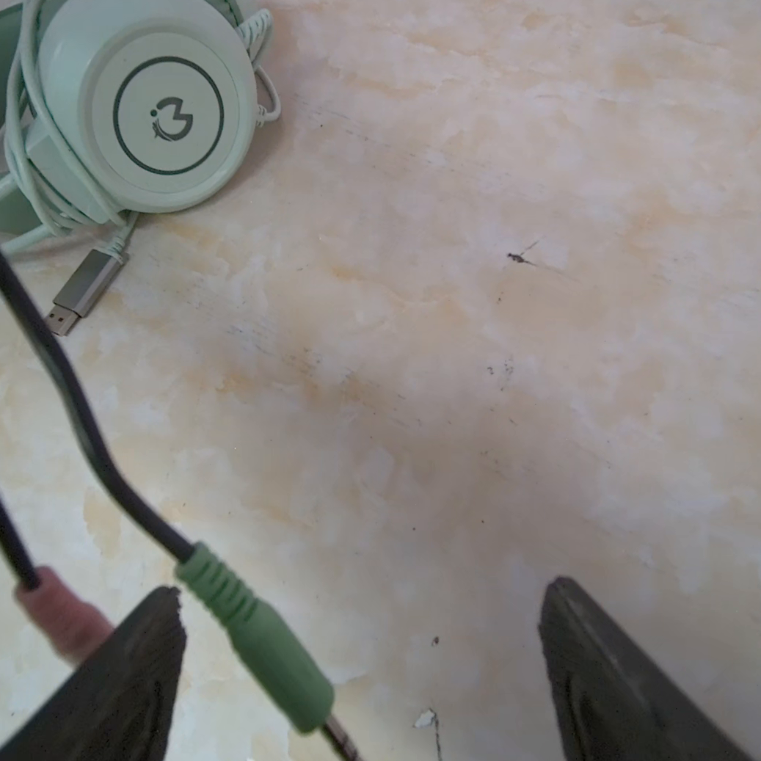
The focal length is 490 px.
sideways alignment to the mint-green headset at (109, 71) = left by 100 mm
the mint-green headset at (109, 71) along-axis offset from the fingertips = 166 mm
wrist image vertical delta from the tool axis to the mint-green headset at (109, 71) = up by 83 mm
